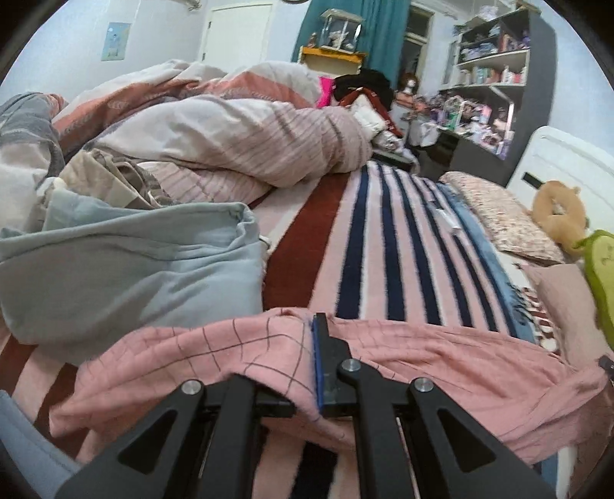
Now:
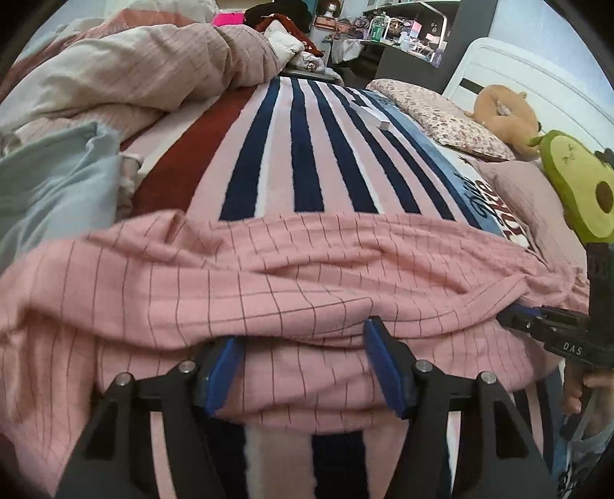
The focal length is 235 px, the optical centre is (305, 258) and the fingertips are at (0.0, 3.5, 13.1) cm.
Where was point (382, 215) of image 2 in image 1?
[444, 327]
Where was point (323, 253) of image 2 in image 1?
[405, 353]
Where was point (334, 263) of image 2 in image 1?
[410, 361]
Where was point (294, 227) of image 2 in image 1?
[387, 331]
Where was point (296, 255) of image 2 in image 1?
[389, 353]
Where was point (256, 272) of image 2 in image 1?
[370, 361]
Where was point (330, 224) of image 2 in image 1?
[410, 332]
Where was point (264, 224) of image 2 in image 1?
[367, 326]
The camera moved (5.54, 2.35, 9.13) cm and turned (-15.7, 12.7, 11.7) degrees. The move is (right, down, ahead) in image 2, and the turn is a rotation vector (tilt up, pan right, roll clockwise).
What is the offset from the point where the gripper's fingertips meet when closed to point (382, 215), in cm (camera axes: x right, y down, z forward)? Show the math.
Same point in image 1: (444, 327)
Lens distortion: too large to triangulate
Depth by eye ≈ 23.7 cm
Right of the camera ≈ 8.2 cm
Down from the camera ≈ -4.5 cm
From the fingertips = (right, down, depth) - fingertips = (8.2, -4.5, 23.7) - (0.0, 3.5, 13.1) = (8.2, -8.0, 10.6) cm
If I closed now, would that point be between the fingertips? no
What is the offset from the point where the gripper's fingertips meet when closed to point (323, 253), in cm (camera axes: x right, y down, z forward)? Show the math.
Same point in image 1: (405, 353)
Lens distortion: too large to triangulate
Depth by eye ≈ 17.8 cm
Right of the camera = (x - centre x) * depth / focal length = (323 - 305) * 17.8 / 235 = 1.4 cm
Down from the camera = (y - centre y) * depth / focal length = (253 - 258) * 17.8 / 235 = -0.4 cm
From the fingertips = (right, down, depth) - fingertips = (1.4, -0.4, 17.8) - (0.0, 3.5, 13.1) = (1.4, -3.9, 4.7) cm
If I closed now, would that point be between the fingertips? no
